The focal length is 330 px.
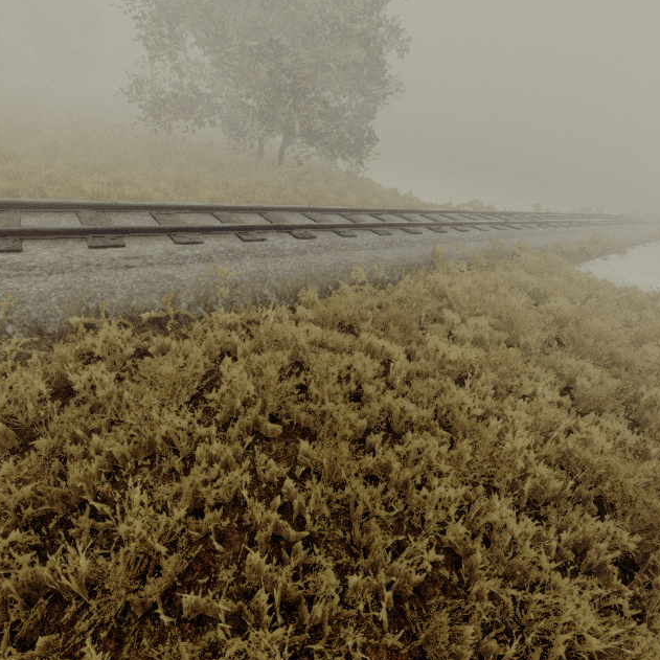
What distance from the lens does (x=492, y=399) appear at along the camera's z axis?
529 cm

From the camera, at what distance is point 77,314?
4632 mm

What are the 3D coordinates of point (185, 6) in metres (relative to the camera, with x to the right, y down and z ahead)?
(-5.81, -13.02, 13.51)

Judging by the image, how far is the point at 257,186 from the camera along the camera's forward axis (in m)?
14.1

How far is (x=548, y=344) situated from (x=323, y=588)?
23.1ft

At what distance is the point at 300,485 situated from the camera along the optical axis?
3510mm

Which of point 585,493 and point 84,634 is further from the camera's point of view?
point 585,493

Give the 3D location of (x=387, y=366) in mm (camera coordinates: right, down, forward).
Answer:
(960, 609, 5568)

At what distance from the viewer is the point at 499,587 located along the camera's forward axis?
9.26ft

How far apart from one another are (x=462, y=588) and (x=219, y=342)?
4.13 m

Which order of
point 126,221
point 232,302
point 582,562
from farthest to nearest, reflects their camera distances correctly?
point 126,221 → point 232,302 → point 582,562

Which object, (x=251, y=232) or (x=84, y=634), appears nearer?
(x=84, y=634)

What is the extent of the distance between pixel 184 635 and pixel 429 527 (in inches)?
89.5

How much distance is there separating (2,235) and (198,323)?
3.58 m

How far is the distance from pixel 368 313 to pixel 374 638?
4712mm

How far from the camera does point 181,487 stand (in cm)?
308

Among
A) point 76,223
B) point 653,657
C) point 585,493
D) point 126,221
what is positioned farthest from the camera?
point 126,221

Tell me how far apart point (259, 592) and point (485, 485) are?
2.76m

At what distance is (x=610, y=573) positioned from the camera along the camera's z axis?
3115 millimetres

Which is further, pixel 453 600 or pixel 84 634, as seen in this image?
pixel 453 600

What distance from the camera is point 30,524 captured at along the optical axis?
110 inches

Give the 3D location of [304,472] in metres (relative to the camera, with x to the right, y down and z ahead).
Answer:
(-0.27, 1.55, 3.65)

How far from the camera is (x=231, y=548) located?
291 centimetres
